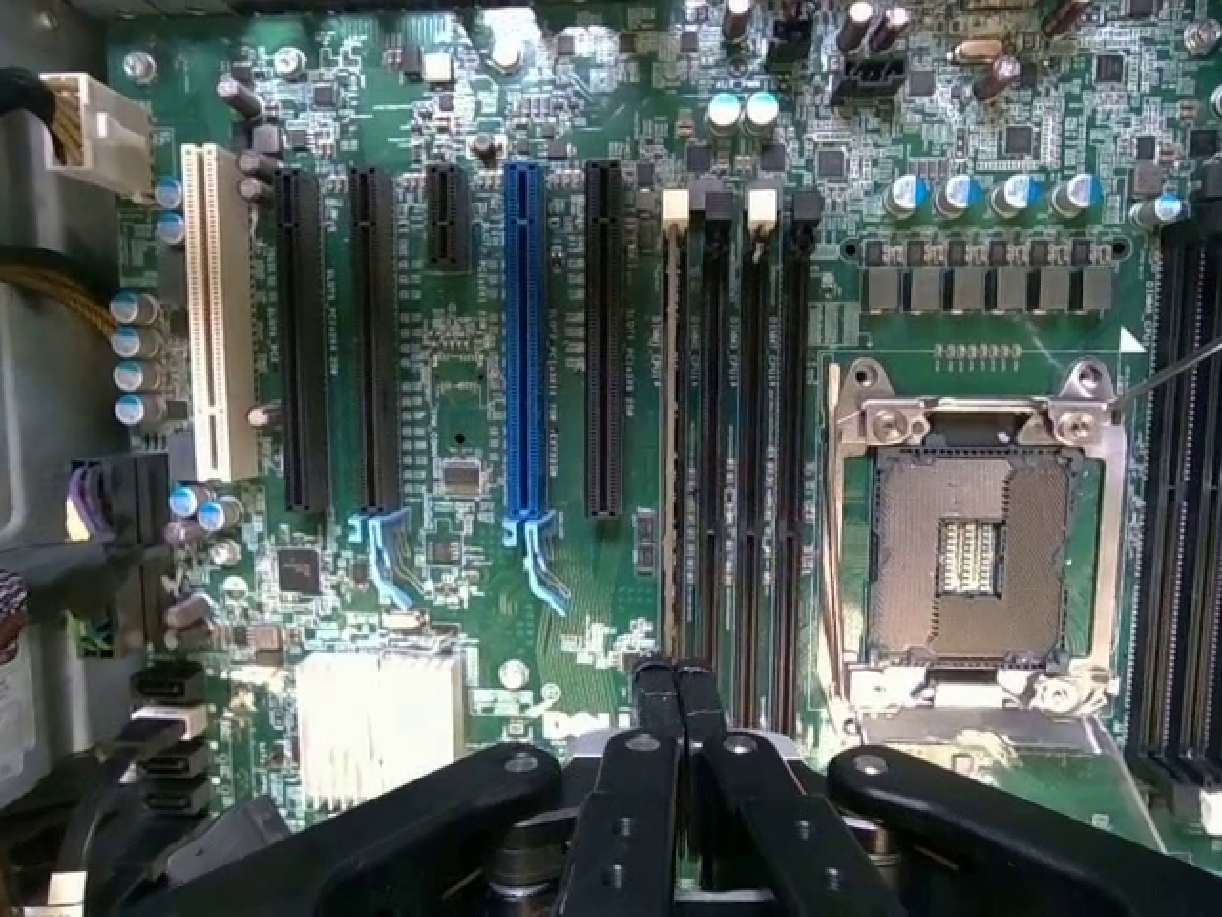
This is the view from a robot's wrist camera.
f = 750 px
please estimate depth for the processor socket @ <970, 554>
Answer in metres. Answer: ~0.196 metres
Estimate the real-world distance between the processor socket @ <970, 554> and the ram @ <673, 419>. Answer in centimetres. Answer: ~8.6 centimetres
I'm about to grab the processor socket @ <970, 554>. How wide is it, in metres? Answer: ~0.078 metres
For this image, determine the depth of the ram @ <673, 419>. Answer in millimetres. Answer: ~196 millimetres
